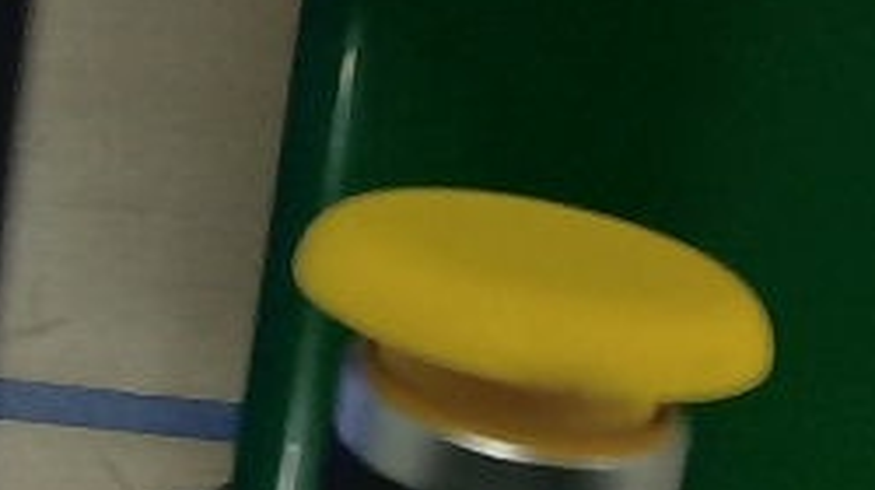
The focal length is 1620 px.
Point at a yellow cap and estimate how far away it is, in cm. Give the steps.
Position in the image: (526, 295)
Edge pixels: (313, 227), (751, 384)
Apparent span = sqrt((751 - 313)**2 + (384 - 227)**2) = 465 px
True span ~ 4.0 cm
Distance = focal length * true span / apparent span = 1620 * 4.0 / 465 = 13.9 cm
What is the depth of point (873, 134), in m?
0.305
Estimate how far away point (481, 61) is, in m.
0.300
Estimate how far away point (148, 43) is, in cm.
37.0
